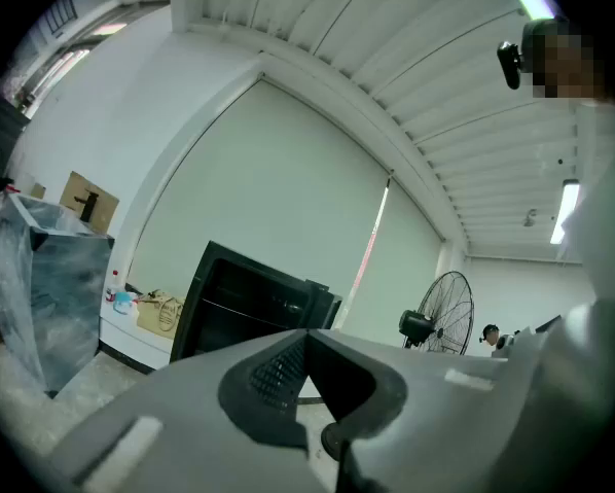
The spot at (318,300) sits 46.6 cm from the camera.
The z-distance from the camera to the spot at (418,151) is 131.7 cm.
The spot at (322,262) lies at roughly 119.4 cm from the camera.
